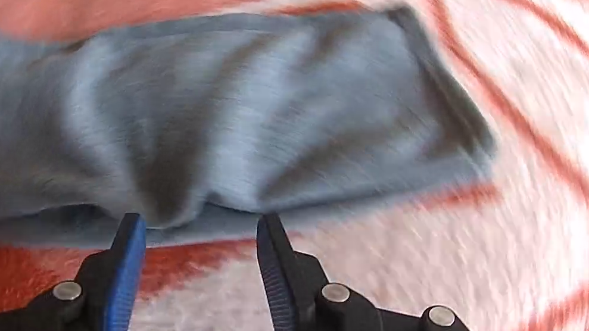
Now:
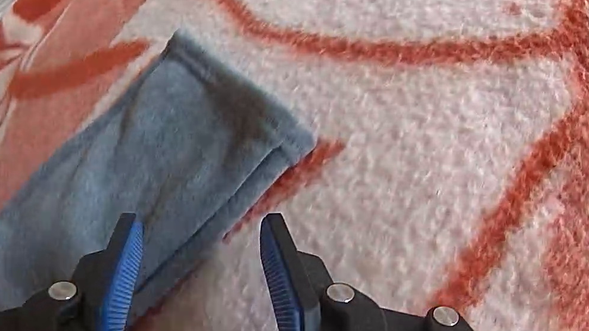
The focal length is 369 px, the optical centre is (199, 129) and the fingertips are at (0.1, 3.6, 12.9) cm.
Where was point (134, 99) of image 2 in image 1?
[343, 29]
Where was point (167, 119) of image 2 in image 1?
[375, 70]
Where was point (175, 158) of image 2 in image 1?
[376, 110]
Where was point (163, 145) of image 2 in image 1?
[366, 91]
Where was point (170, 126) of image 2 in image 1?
[376, 78]
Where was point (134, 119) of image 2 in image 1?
[341, 47]
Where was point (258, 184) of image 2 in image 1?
[443, 181]
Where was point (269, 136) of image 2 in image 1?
[475, 153]
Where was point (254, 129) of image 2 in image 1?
[465, 138]
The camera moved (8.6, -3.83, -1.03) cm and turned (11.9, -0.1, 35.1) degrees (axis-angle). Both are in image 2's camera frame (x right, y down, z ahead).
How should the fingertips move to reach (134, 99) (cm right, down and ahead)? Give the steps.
Same point in image 1: (343, 29)
Lens distortion: noticeable, but triangulation still works here
With the camera's turn undone = (343, 29) rotated by (-11.9, 0.1, -35.1) degrees = (279, 43)
Shift in x = 279 - 134 = 145 px
Pixels from centre = 279 - 199 = 80 px
Depth = (focal length · move right - pixels from centre · move ahead) / shift = (369 · 8.6 - 80 · (-1.03)) / 145 = (3173.4 - (-82.4)) / 145 = 3255.8 / 145 = 22.5 cm
Right of the camera = (x - centre x) · depth / focal length = (134 - 199) · 22.5 / 369 = -4.0 cm
Down from the camera = (y - centre y) · depth / focal length = (99 - 129) · 22.5 / 369 = -1.8 cm
From the fingertips = (right, down, depth) - fingertips = (-4.0, -1.8, 22.5) - (0.1, 3.6, 12.9) = (-4.1, -5.4, 9.6) cm
Between the fingers? no
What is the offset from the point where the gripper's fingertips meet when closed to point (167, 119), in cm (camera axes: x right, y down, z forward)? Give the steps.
Same point in image 1: (375, 70)
Lens distortion: noticeable, but triangulation still works here
With the camera's turn undone = (375, 70) rotated by (-11.9, 0.1, -35.1) degrees = (328, 55)
Shift in x = 328 - 167 = 161 px
Pixels from centre = 328 - 199 = 129 px
Depth = (focal length · move right - pixels from centre · move ahead) / shift = (369 · 8.6 - 129 · (-1.03)) / 161 = (3173.4 - (-132.87)) / 161 = 3306.27 / 161 = 20.5 cm
Right of the camera = (x - centre x) · depth / focal length = (167 - 199) · 20.5 / 369 = -1.8 cm
Down from the camera = (y - centre y) · depth / focal length = (119 - 129) · 20.5 / 369 = -0.6 cm
From the fingertips = (right, down, depth) - fingertips = (-1.8, -0.6, 20.5) - (0.1, 3.6, 12.9) = (-1.9, -4.2, 7.6) cm
Between the fingers? no
